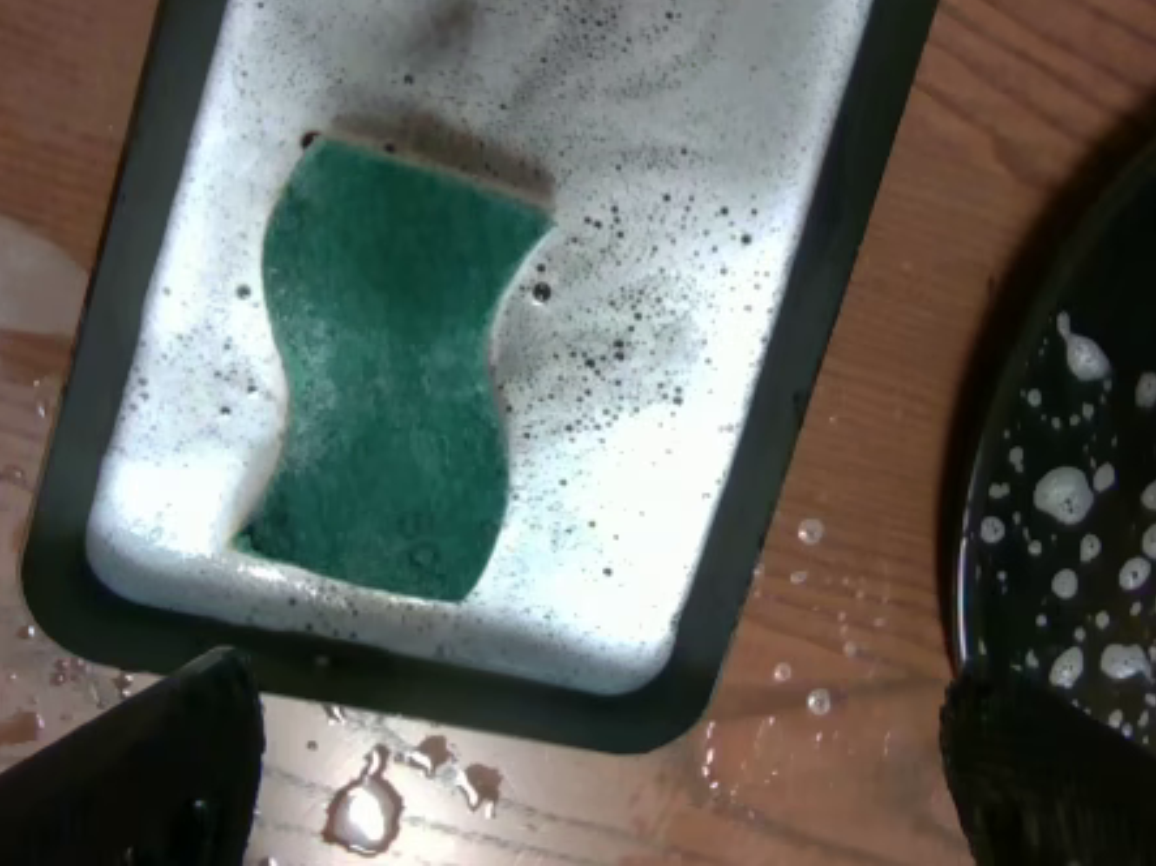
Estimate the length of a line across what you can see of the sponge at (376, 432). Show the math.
Actual size ≈ 11.2 cm
Edge pixels: (354, 583), (415, 167)
Apparent size = √((415 − 354)² + (583 − 167)²) = 420 px
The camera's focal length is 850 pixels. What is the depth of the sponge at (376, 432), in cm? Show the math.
Depth = focal length × actual size ÷ apparent size = 850 × 11.2 ÷ 420 = 22.7 cm
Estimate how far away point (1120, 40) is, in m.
0.290
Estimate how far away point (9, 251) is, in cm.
22.5
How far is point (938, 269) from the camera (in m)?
0.288
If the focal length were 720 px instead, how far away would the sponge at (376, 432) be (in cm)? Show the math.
Depth = focal length × actual size ÷ apparent size = 720 × 11.2 ÷ 420 = 19.2 cm
